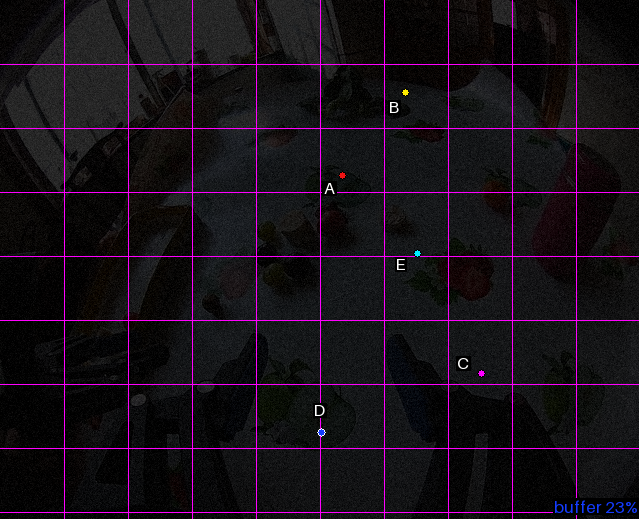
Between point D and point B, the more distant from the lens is point B.
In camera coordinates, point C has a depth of 6.4 inches.
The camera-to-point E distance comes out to 9.6 inches.
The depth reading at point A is 12.8 inches.
